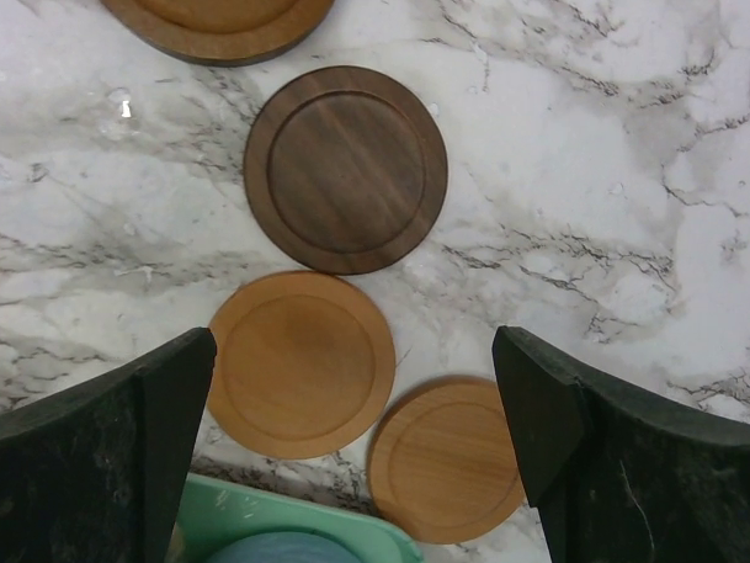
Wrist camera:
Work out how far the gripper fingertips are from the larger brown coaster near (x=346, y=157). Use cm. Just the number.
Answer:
9.4
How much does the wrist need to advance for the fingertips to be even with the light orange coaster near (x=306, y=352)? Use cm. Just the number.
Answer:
3.4
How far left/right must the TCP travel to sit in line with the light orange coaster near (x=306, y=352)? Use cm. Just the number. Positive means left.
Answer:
2.4
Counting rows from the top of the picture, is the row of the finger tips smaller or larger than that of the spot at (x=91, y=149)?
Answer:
larger
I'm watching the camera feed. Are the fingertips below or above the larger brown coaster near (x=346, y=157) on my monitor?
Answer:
below
